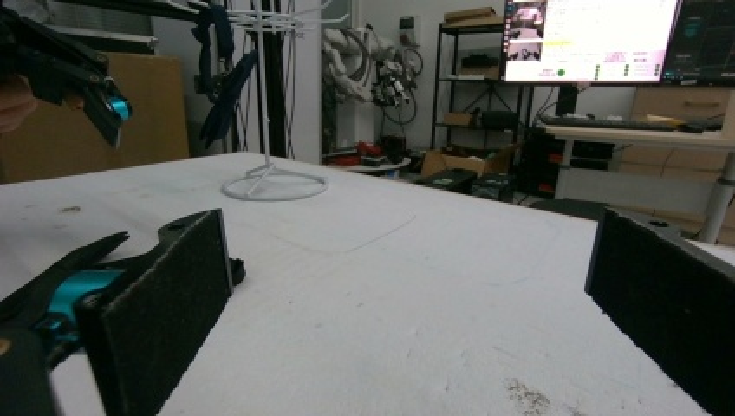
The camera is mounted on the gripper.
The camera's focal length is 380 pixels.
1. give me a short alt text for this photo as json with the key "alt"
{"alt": "view between two black gripper jaws over a white table, with a wire rack and a lit monitor in a cluttered lab"}
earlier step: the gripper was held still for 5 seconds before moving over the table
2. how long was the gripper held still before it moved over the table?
it was held still for 5 seconds.
3. what is distance of the surface at (364, 170) to the camera
Measure in inches. A rough figure will do.
129
4. The surface at (517, 37) is how far from the camera, in inches? A rough figure will do.
62
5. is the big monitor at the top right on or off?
on
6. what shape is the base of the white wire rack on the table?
round, like a ring
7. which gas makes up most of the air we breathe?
nitrogen
8. Say whether the surface at (640, 61) is located less than 100in from the camera that shot this. True or false?
True.
9. Depth to the white stand at (273, 184), please. Measure in inches. A rough figure will do.
20
